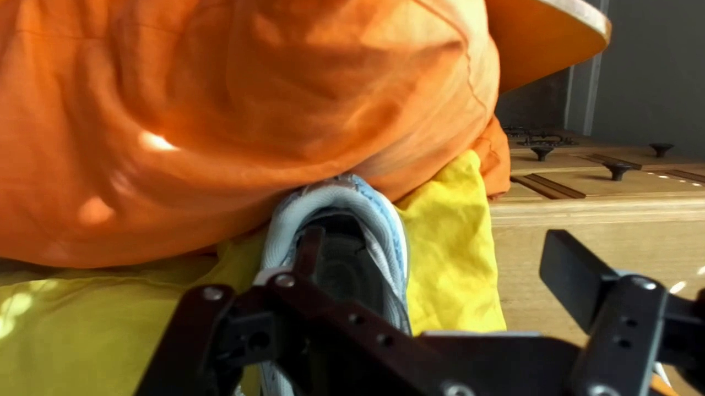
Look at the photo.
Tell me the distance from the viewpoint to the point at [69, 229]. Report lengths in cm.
19.4 centimeters
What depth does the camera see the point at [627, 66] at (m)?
0.885 meters
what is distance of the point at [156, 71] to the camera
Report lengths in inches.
6.2 inches
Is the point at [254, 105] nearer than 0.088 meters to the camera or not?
No
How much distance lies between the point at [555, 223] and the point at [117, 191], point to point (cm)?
31.4 centimeters
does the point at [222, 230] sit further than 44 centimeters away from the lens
No
